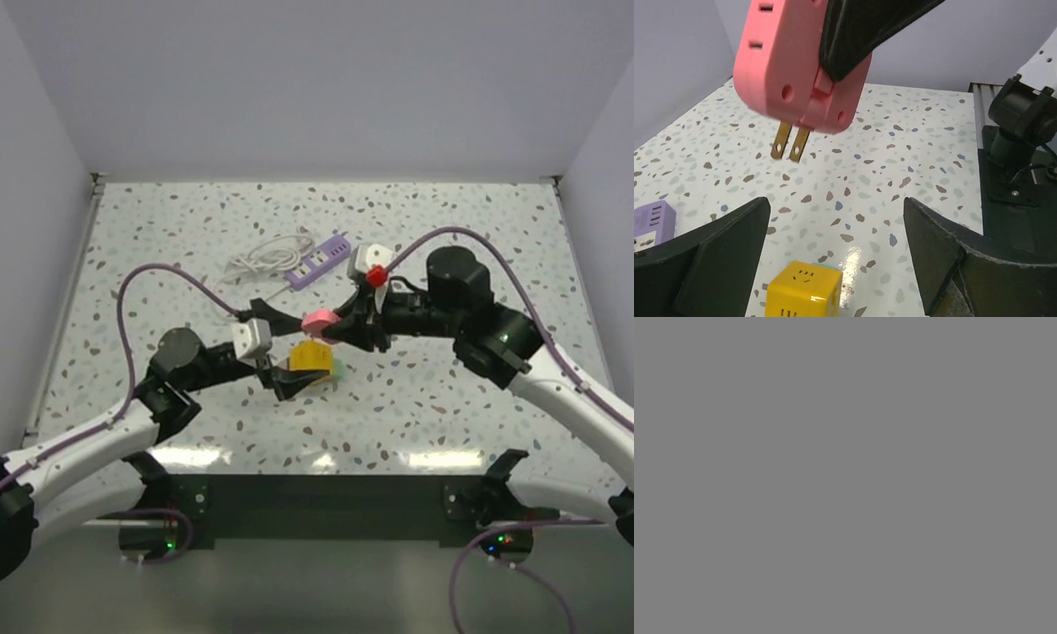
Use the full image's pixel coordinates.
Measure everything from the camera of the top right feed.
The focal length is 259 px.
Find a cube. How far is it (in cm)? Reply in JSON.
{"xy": [804, 290], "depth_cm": 23.3}
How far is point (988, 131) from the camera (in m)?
0.527
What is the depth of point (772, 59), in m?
0.085
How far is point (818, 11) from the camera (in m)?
0.095
